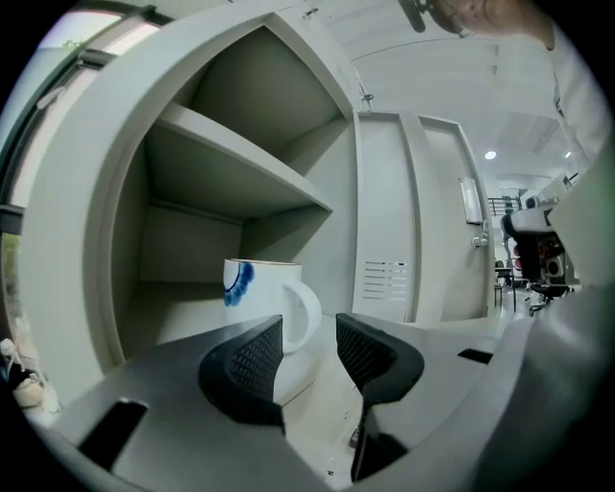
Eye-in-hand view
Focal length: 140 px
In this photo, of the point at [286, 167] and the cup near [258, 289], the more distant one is the point at [286, 167].
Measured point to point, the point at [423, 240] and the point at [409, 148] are 6.7 inches apart.
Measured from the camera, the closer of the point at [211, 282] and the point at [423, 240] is the point at [423, 240].
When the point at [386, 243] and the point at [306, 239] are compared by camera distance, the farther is the point at [306, 239].
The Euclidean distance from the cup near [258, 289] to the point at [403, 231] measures 8.6 inches.
